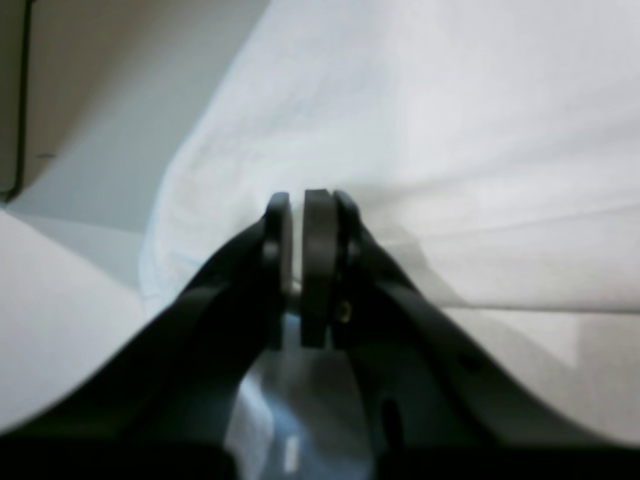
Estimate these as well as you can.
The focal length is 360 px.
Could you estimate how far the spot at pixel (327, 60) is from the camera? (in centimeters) about 13.2 cm
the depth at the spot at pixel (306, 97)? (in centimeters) about 13.4 cm
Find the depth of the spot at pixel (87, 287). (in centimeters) about 15.9 cm
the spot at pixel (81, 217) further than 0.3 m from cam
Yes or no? no
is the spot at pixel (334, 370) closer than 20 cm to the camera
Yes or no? yes
